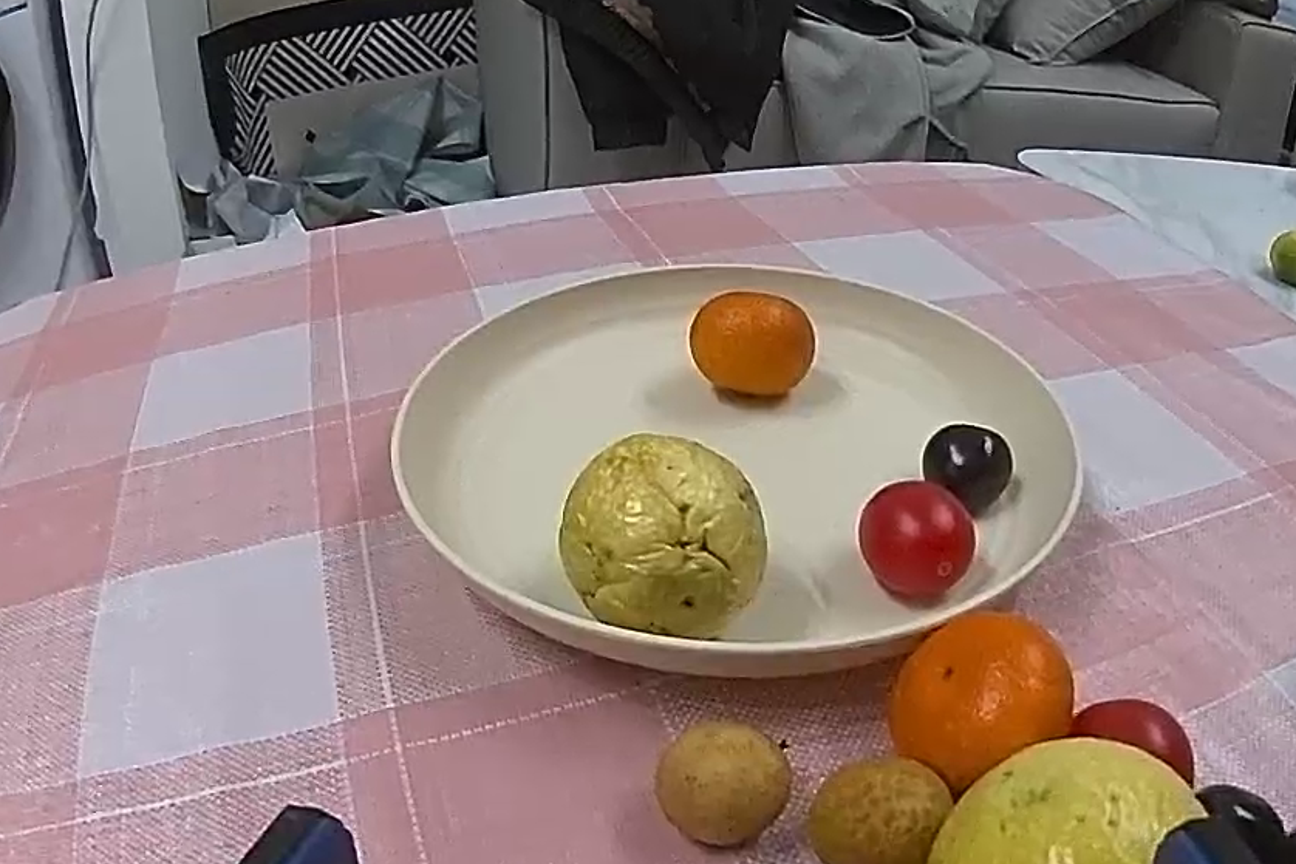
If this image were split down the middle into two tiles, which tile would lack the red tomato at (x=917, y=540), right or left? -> Left
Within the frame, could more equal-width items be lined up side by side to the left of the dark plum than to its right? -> Yes
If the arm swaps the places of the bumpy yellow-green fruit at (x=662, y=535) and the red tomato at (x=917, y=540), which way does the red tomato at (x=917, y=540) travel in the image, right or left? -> Left
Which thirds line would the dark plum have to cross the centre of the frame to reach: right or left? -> Left
